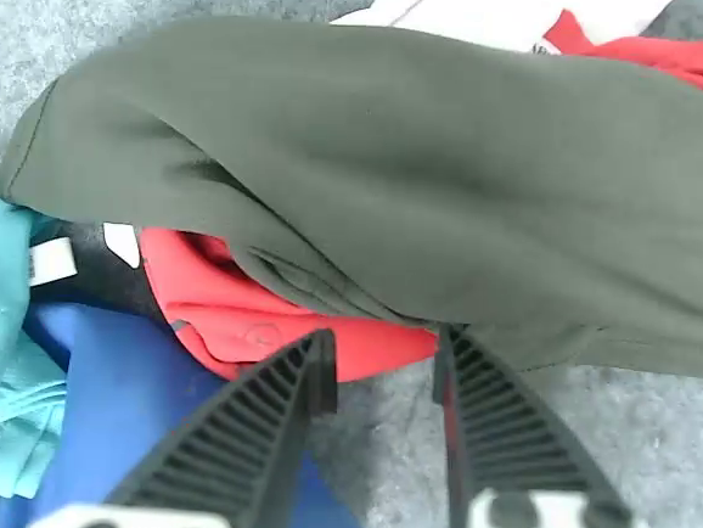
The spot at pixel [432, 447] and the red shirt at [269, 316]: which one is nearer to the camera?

The red shirt at [269, 316].

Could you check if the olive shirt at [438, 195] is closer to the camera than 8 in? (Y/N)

Y.

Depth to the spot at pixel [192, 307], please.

5.7 in.

